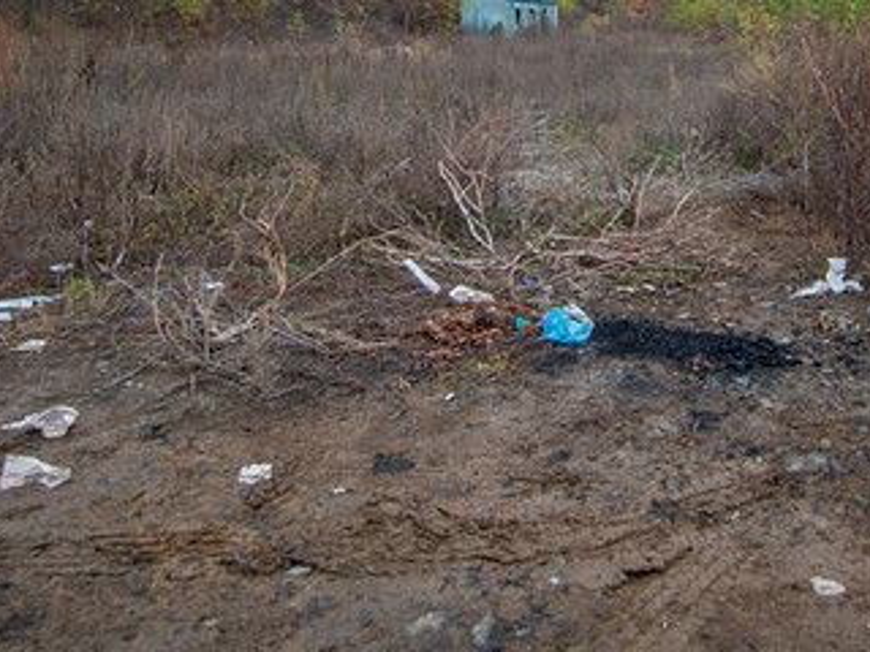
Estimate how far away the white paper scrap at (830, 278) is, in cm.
432.8
